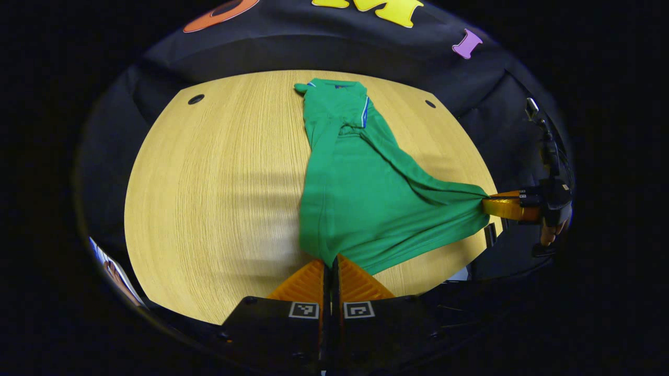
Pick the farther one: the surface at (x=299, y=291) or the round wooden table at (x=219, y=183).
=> The round wooden table at (x=219, y=183)
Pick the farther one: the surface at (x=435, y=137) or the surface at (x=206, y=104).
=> The surface at (x=435, y=137)
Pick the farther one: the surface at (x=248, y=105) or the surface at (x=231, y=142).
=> The surface at (x=248, y=105)
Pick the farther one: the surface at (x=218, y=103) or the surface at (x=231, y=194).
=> The surface at (x=218, y=103)
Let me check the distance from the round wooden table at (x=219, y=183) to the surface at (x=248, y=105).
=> 0.205 m
